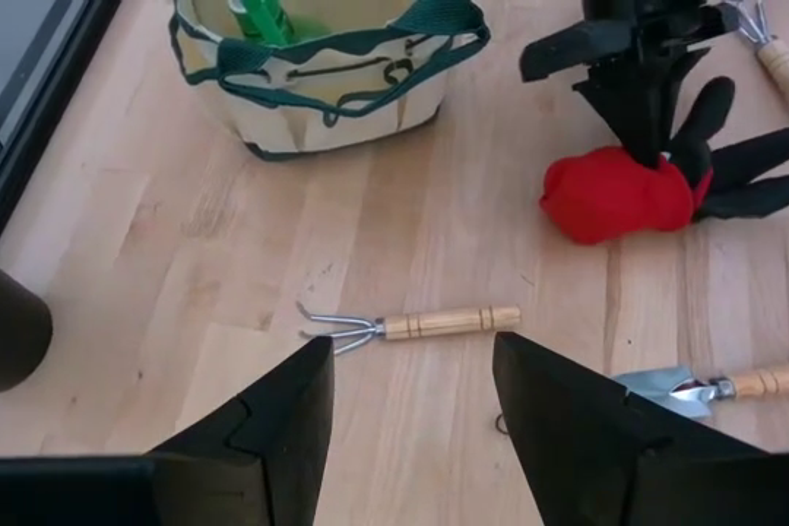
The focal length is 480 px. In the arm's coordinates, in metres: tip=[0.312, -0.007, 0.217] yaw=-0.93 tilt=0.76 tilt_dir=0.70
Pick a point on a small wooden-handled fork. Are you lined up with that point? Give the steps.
Small wooden-handled fork: pixel (409, 322)
Going straight down, the gripper lands at: (401, 429)
Gap right in the image ≈ 0.008 m
Gap up in the image ≈ 0.071 m
Image right, in the arm's axes = (cos(yaw), sin(yaw)) = (cos(-0.93), sin(-0.93)) = (0.598, -0.802)
Image up, in the arm's axes = (-sin(yaw), cos(yaw)) = (0.802, 0.598)
Move = gap right · image right + gap up · image up = 0.008 · (0.598, -0.802) + 0.071 · (0.802, 0.598) = (0.062, 0.036) m
Target = tip + move = (0.312, -0.007) + (0.062, 0.036) = (0.374, 0.029) m
Length of the move = √(0.062² + 0.036²) = 0.072 m
Lined up (within 0.02 m)? 0.072 ≥ 0.02, so no
